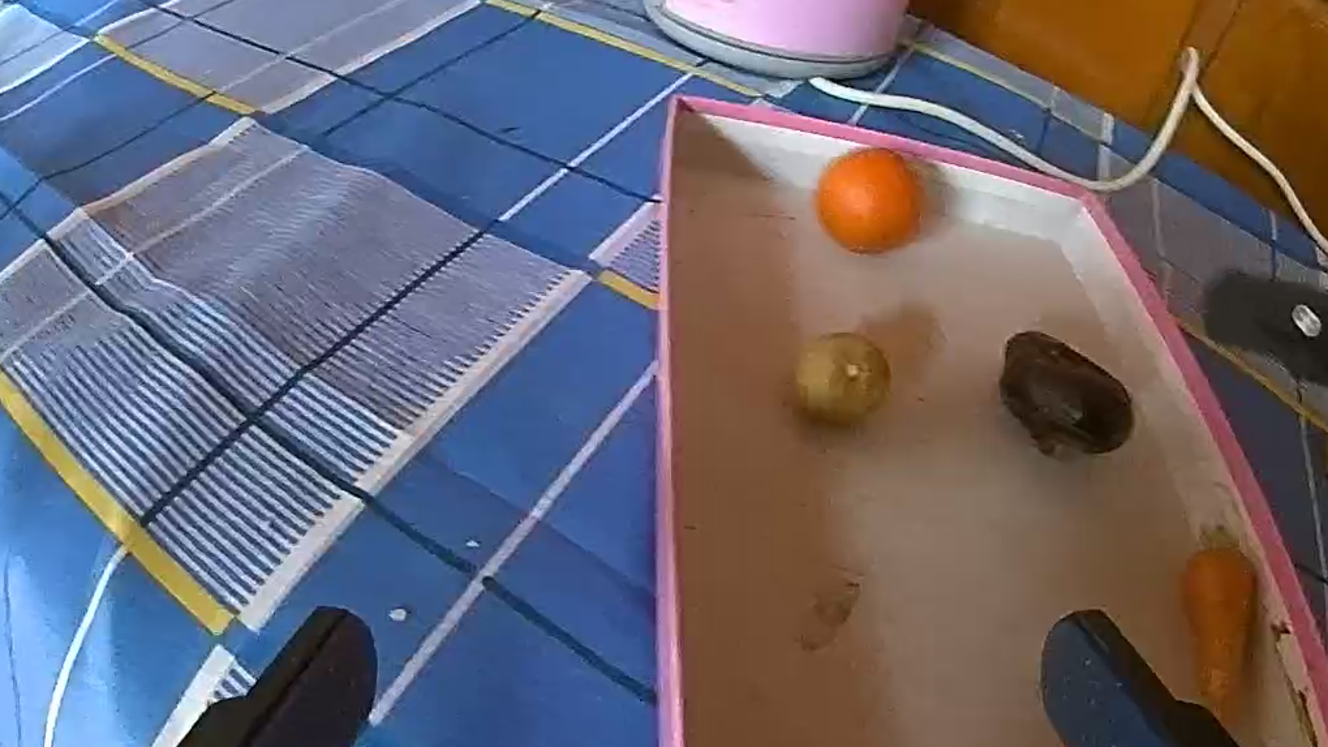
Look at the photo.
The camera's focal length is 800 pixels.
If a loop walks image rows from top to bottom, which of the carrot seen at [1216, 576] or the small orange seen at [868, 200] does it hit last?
The carrot

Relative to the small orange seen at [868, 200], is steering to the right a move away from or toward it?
Toward

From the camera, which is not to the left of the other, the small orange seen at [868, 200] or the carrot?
The carrot

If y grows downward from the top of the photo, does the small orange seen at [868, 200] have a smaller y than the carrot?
Yes

